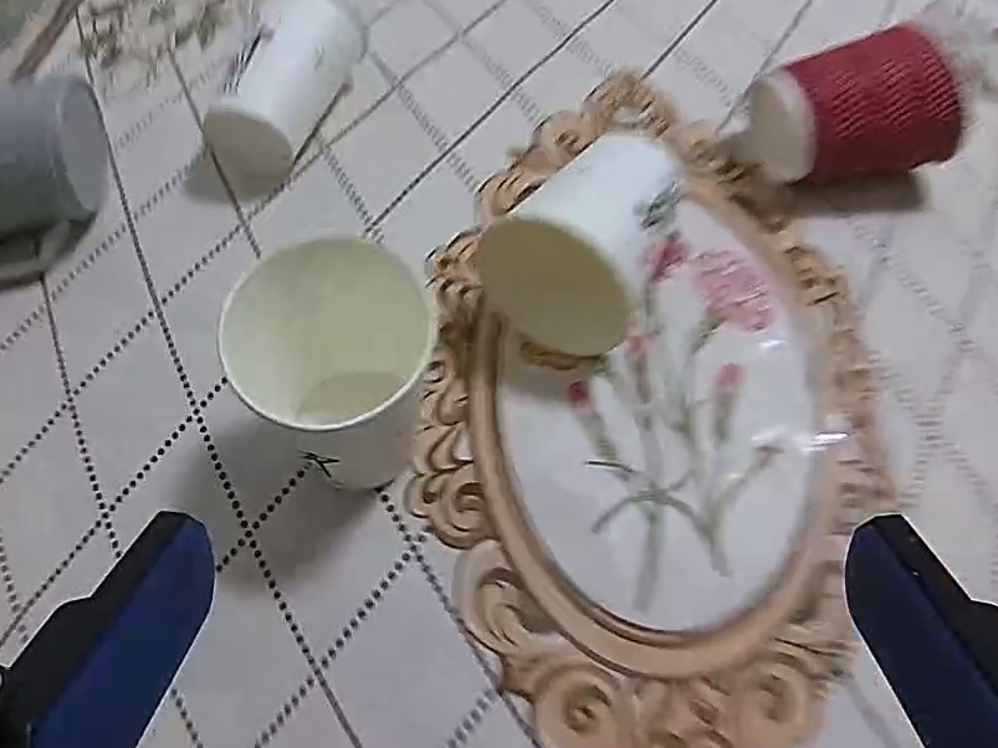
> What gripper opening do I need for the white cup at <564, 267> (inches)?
about 2.3 in
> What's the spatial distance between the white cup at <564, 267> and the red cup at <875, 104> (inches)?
about 7.8 in
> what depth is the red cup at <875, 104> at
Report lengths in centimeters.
about 36.3 cm
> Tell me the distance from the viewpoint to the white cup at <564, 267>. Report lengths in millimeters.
about 303 mm
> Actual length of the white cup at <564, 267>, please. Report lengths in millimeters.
about 101 mm
